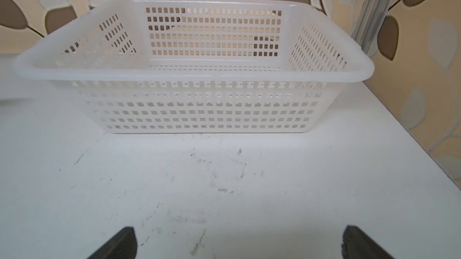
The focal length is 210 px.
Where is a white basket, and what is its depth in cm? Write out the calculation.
Location: (181, 76)
Opposite edges: (14, 66), (372, 64)
Size in the image = √((372 − 14)² + (66 − 64)²) = 358 px
Real size ≈ 33.6 cm
Depth = focal length × real size / size in the image = 210 × 33.6 / 358 = 19.7 cm
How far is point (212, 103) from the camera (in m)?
0.226
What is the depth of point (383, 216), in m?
0.206
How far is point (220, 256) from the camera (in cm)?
17.6
